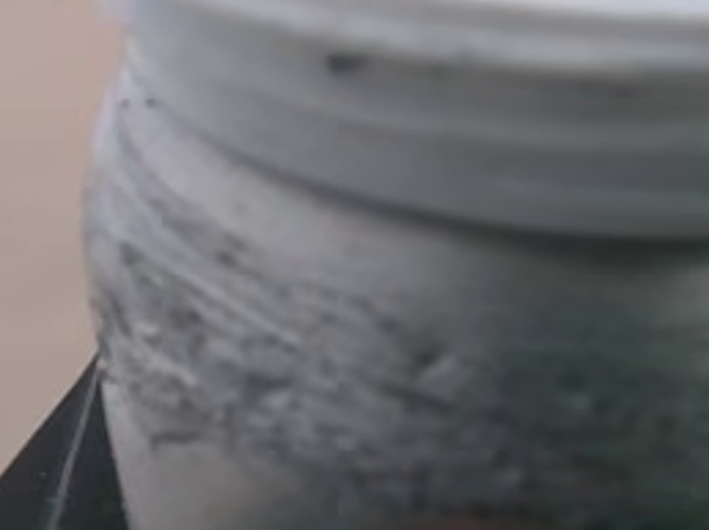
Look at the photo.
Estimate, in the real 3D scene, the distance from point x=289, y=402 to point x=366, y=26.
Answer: 20 millimeters
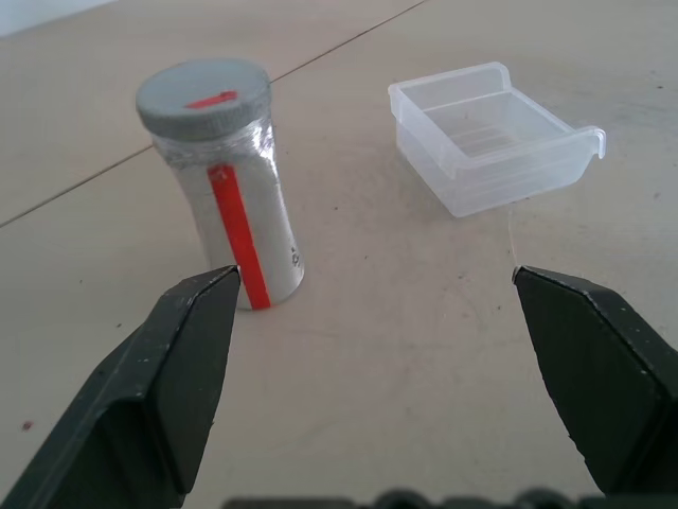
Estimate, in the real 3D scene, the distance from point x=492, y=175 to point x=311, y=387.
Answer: 151 millimeters
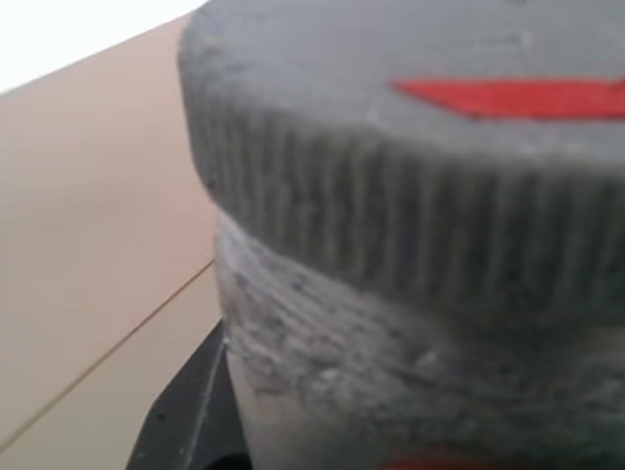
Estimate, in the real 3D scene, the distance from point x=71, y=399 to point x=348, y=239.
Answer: 284 millimeters
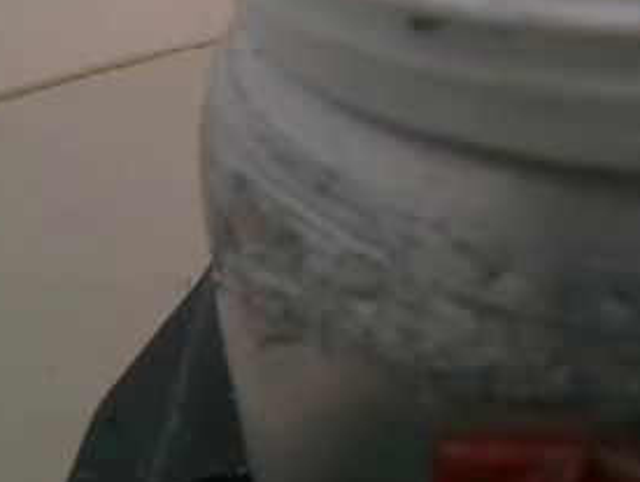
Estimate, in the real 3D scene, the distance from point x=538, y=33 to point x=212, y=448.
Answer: 37 millimeters
